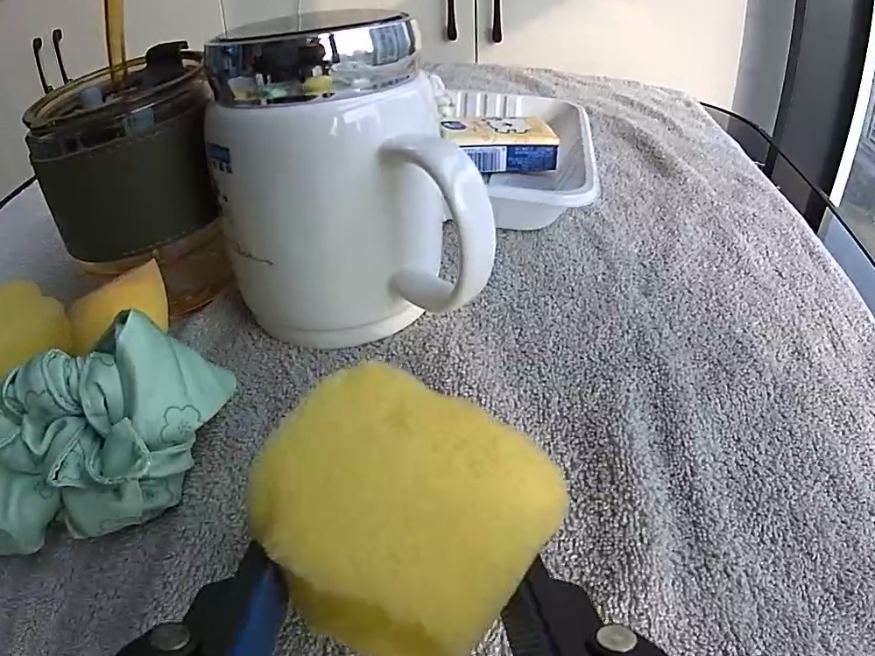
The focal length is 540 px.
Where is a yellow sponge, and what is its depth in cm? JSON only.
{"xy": [406, 494], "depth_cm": 10.4}
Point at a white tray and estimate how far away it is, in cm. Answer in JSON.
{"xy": [551, 193], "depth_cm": 22.5}
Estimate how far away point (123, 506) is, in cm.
14.2
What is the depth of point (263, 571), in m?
0.100
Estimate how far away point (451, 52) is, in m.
0.629
